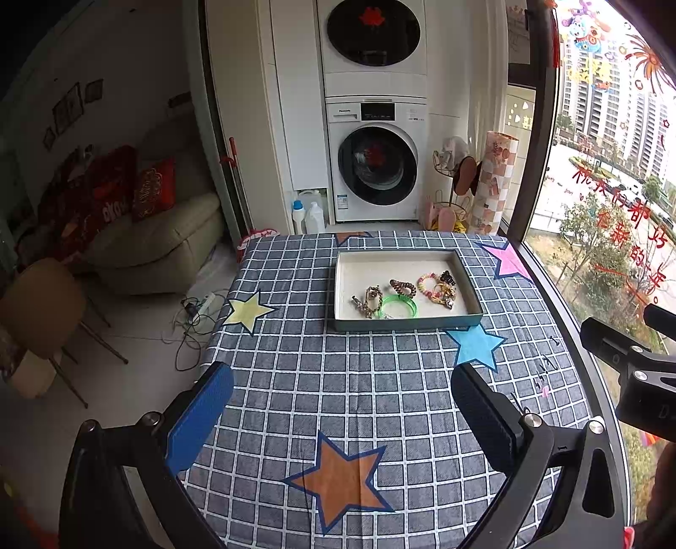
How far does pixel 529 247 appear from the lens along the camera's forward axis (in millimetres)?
1241

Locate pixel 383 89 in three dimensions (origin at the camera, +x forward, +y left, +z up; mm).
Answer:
(1137, -242, 1120)

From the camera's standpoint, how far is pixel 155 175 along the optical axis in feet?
4.154

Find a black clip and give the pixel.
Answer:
[445,276]

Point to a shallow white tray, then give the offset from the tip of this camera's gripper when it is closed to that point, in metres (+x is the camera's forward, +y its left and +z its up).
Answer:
(399, 324), offset (0.341, -0.110, -0.031)

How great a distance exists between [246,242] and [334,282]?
3.393ft

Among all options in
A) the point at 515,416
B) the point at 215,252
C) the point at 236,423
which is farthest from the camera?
the point at 215,252

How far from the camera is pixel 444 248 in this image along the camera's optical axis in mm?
664

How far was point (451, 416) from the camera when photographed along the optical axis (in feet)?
1.159

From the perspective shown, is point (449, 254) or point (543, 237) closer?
point (449, 254)

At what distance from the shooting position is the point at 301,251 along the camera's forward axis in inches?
26.91

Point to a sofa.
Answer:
(161, 245)

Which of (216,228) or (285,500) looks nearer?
(285,500)

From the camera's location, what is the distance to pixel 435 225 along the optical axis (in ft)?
5.252

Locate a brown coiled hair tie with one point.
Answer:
(400, 286)

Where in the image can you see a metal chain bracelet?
[369,301]

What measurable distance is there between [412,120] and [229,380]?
161.8cm

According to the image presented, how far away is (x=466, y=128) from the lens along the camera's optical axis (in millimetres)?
1307

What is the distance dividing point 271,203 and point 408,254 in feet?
3.275

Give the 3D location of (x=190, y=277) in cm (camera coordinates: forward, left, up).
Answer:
(121.7, 79.5, 5.9)

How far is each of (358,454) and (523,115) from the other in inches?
68.03

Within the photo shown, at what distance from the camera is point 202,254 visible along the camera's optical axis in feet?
4.194
